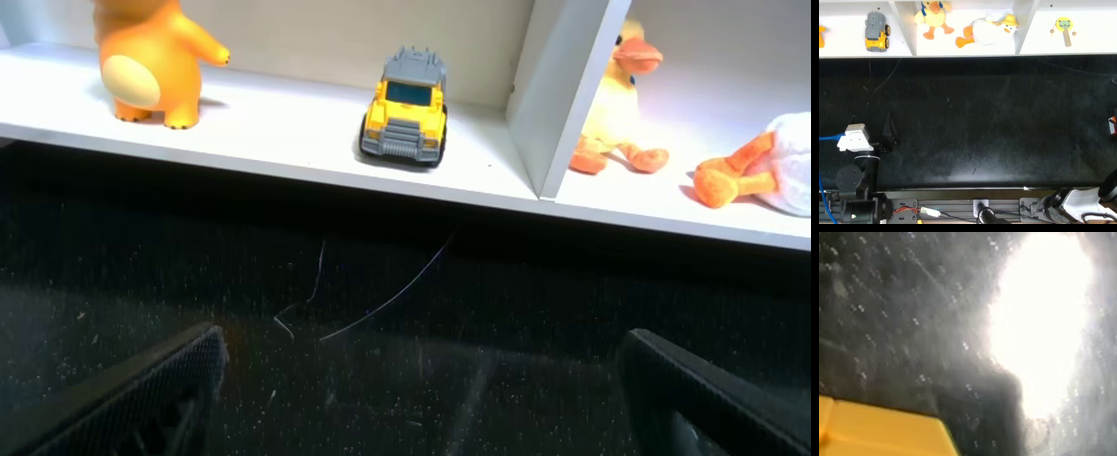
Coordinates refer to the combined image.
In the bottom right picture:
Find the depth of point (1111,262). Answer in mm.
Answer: Approximately 112 millimetres.
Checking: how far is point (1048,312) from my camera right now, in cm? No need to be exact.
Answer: I'd estimate 11 centimetres.
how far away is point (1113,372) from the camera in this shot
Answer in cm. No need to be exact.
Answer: It's roughly 12 centimetres from the lens.
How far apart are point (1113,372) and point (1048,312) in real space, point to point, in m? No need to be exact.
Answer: Straight line: 0.02 metres.
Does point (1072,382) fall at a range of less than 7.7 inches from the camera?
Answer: Yes
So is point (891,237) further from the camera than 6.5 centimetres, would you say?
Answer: Yes
